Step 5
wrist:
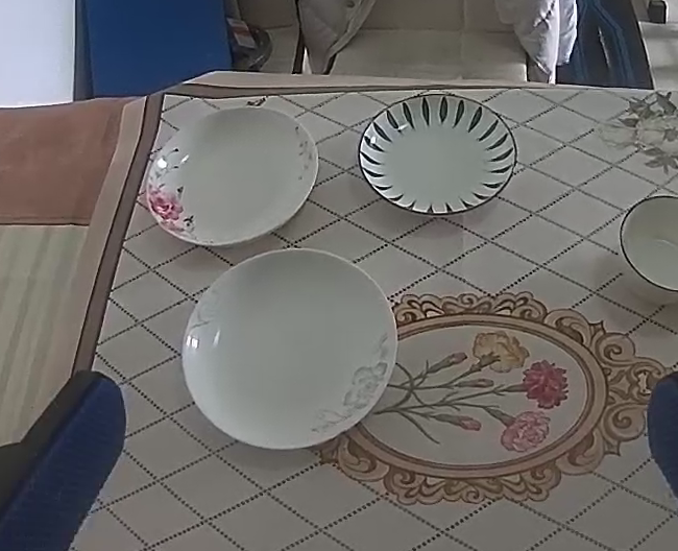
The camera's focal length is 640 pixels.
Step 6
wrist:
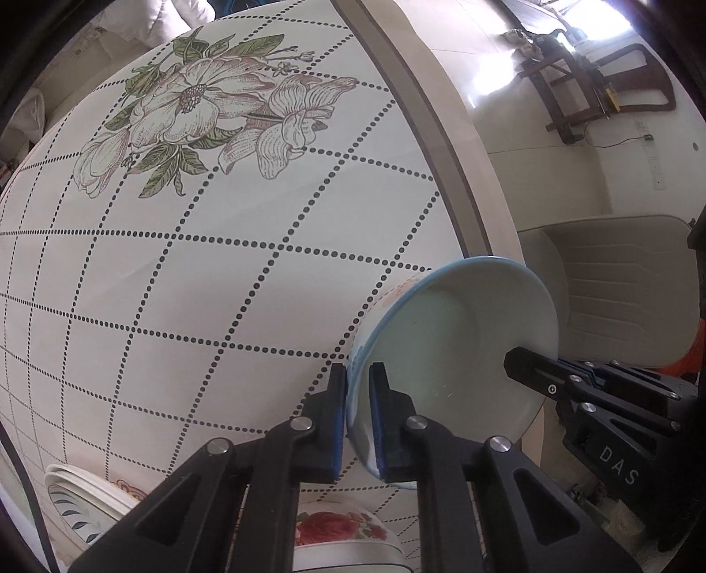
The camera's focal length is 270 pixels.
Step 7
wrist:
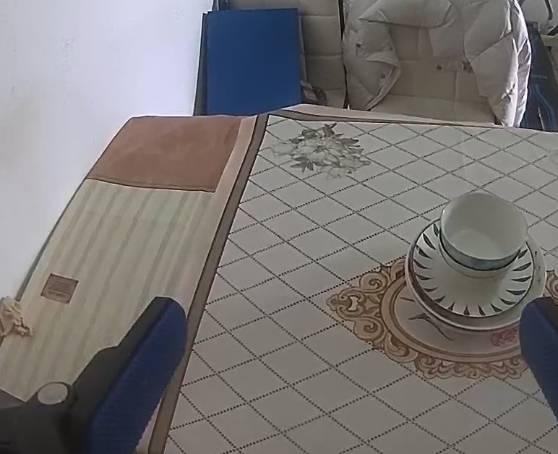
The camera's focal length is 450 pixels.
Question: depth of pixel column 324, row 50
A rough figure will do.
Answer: Approx. 1343 mm

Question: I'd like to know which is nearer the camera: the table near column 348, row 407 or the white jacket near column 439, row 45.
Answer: The table

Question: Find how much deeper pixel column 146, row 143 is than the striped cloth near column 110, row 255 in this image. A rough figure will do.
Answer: Approx. 178 mm

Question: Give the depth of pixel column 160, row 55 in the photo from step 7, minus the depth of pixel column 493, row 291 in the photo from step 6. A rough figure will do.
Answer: 951 mm

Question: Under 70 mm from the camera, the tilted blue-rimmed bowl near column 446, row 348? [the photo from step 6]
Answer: No

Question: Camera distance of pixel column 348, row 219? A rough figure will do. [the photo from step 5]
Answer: Approx. 697 mm

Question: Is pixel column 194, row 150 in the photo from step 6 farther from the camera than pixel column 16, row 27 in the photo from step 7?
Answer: No

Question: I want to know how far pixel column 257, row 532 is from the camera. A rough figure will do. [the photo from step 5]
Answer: Approx. 537 mm

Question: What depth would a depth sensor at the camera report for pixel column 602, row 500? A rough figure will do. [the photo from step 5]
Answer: Approx. 509 mm

